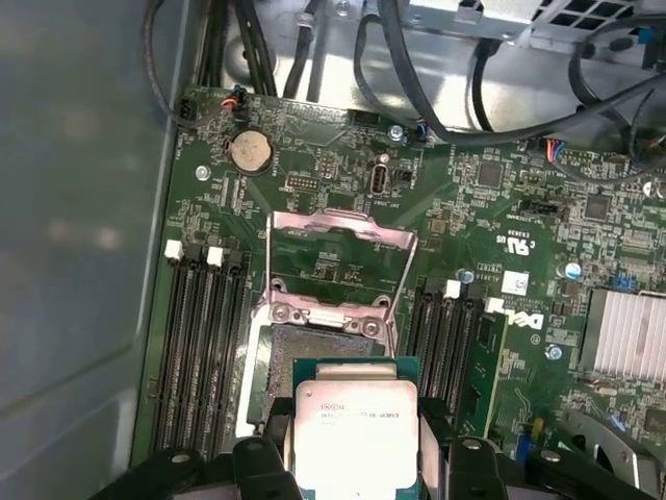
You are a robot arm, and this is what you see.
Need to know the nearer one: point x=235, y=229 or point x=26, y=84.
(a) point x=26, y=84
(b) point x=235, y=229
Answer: (a) point x=26, y=84
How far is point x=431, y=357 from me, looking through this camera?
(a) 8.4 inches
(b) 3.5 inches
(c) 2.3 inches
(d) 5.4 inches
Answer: (a) 8.4 inches
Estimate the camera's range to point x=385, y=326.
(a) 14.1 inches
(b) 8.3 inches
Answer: (b) 8.3 inches
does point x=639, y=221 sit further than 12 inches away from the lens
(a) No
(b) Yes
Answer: (a) No
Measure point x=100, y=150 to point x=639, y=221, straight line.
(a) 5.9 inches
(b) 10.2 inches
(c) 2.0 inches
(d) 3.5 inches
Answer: (b) 10.2 inches
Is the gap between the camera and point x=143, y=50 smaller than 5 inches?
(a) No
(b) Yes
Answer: (a) No
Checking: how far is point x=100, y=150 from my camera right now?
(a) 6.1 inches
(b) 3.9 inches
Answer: (a) 6.1 inches
